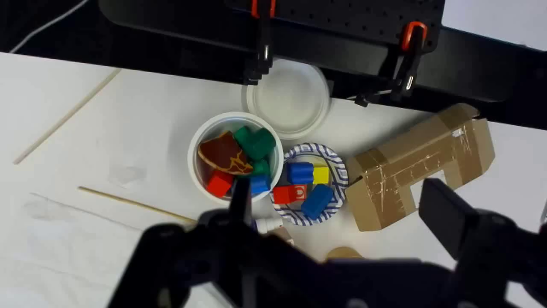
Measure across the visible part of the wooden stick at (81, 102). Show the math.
Real span ≈ 22.5 cm
Opposite edges: (14, 164), (120, 68)
Span in the image = √((120 − 14)² + (164 − 68)²) = 143 px
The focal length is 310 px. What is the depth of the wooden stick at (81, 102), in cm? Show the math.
Distance = focal length × real span / span in the image = 310 × 22.5 / 143 = 48.8 cm
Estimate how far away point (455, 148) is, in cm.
58.9
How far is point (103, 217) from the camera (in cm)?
53.6
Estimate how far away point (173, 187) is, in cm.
55.3
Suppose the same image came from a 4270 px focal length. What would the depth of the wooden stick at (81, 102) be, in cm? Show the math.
Distance = focal length × real span / span in the image = 4270 × 22.5 / 143 = 671.9 cm
